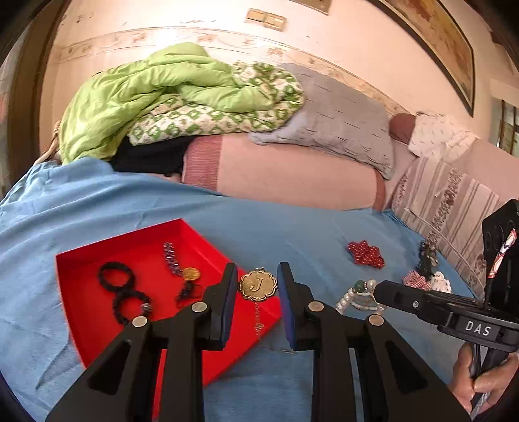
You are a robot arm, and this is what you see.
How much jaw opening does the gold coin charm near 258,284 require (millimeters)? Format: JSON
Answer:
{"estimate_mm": 21}
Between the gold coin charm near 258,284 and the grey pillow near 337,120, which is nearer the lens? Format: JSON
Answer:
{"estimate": "gold coin charm"}
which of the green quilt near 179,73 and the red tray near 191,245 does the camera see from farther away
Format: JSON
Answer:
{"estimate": "green quilt"}
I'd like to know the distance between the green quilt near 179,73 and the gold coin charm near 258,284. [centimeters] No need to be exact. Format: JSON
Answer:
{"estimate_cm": 60}
